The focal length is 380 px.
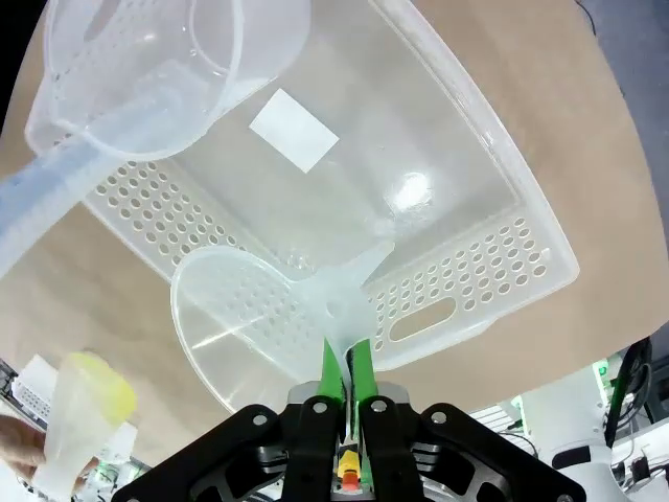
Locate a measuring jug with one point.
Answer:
(136, 63)

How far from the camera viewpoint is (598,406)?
43.6 cm

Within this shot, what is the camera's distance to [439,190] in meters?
0.255

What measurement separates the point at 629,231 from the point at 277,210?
284 millimetres

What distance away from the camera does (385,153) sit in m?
0.245

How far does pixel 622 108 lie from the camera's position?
0.618 ft

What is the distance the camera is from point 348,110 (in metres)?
0.231

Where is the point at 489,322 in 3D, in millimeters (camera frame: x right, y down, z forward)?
(91, 38, 209)

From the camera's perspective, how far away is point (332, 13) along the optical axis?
0.195 meters

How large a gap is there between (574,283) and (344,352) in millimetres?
248

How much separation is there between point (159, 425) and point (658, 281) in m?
0.784

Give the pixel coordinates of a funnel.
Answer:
[240,314]

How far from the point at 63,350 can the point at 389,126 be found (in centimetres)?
63.6

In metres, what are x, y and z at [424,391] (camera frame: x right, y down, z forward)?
(0.099, 0.149, 0.398)

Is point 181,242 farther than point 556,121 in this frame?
Yes

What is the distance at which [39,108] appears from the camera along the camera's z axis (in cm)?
17.5

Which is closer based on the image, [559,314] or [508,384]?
[559,314]

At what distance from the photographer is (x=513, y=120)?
0.703 ft

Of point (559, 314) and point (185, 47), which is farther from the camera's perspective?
point (559, 314)
